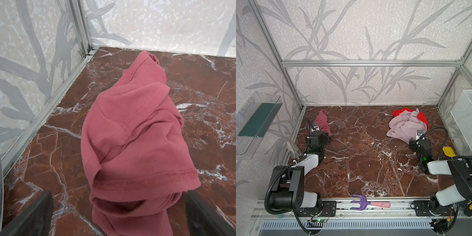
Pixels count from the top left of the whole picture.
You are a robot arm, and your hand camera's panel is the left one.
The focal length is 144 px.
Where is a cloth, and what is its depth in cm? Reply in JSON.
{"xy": [133, 134], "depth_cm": 18.9}
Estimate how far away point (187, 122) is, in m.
0.245
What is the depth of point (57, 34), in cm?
36.8
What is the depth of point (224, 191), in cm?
18.0
